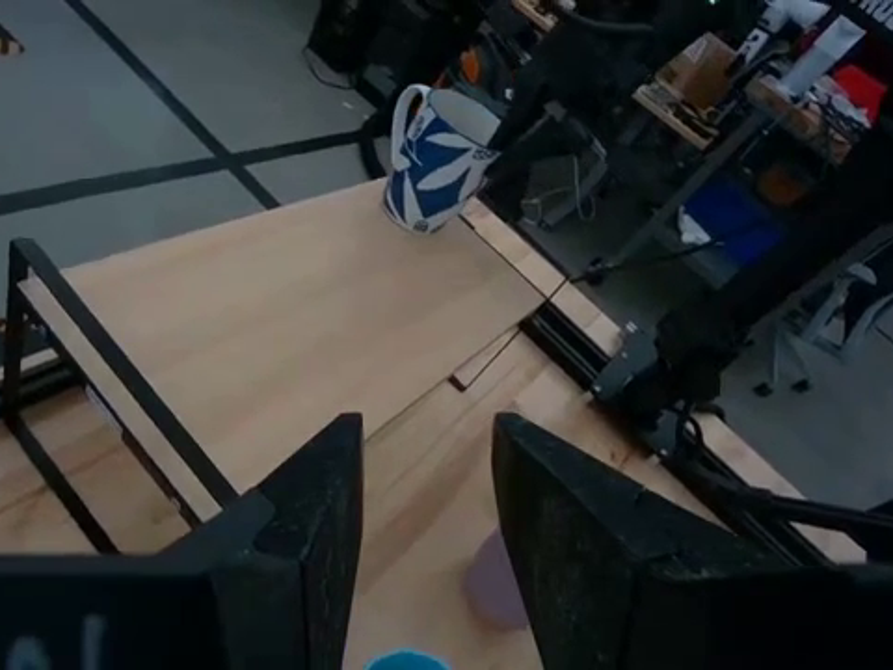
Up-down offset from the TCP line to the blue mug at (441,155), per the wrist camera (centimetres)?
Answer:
2.9 centimetres up.
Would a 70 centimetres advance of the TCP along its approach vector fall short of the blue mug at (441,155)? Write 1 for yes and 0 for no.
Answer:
0
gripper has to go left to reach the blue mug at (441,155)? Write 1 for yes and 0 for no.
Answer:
0
